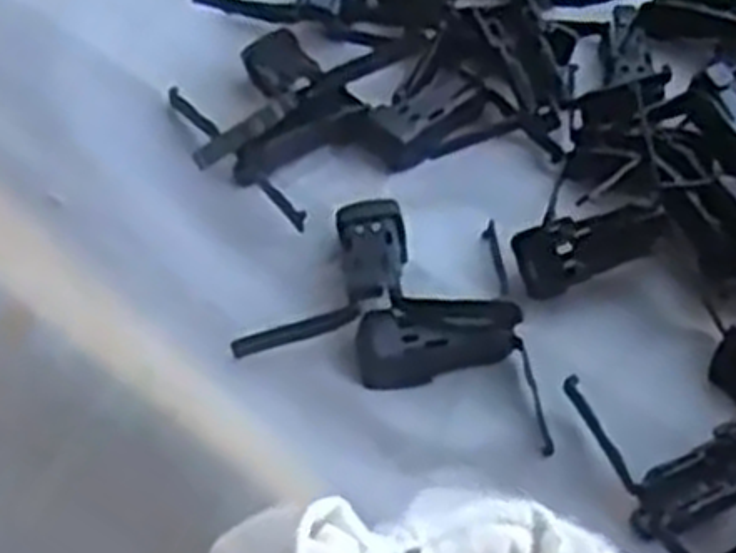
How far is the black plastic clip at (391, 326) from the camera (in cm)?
38.3
